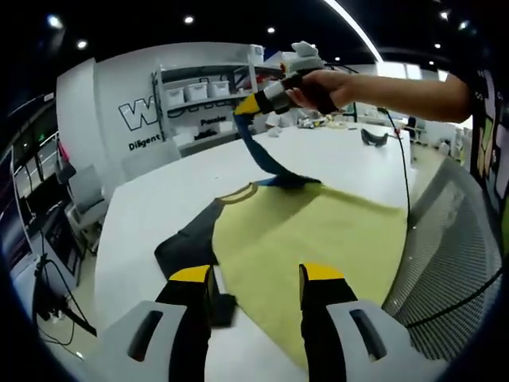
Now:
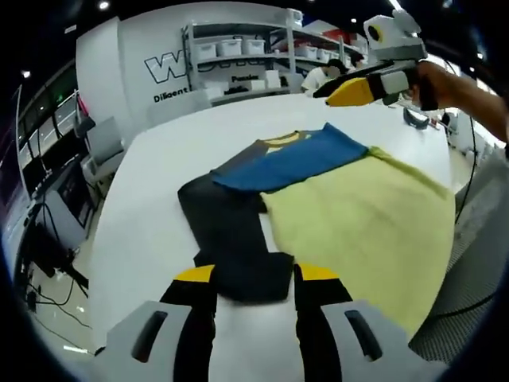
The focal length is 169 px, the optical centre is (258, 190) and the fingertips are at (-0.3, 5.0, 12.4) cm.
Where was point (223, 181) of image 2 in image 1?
[189, 242]
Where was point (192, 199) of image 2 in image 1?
[167, 259]
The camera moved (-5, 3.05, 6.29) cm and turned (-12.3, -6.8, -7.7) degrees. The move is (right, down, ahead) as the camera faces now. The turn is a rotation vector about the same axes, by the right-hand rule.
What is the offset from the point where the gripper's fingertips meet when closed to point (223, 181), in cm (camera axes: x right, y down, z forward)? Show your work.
Match in image 1: (189, 242)
Lens distortion: too large to triangulate
Depth by eye: about 25.9 cm
Right of the camera = (x - centre x) * depth / focal length = (223 - 258) * 25.9 / 169 = -5.4 cm
Down from the camera = (y - centre y) * depth / focal length = (181 - 190) * 25.9 / 169 = -1.4 cm
Offset = (right, down, depth) - fingertips = (-5.4, -1.4, 25.9) - (-0.3, 5.0, 12.4) = (-5.1, -6.4, 13.5) cm
Between the fingers? no
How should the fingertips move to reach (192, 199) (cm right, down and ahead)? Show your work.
Match in image 1: (167, 259)
Lens distortion: too large to triangulate
Depth by eye: about 22.4 cm
Right of the camera: about -9.3 cm
Down from the camera: about 1.2 cm
Offset = (right, down, depth) - fingertips = (-9.3, 1.2, 22.4) - (-0.3, 5.0, 12.4) = (-9.0, -3.8, 10.0) cm
Between the fingers? no
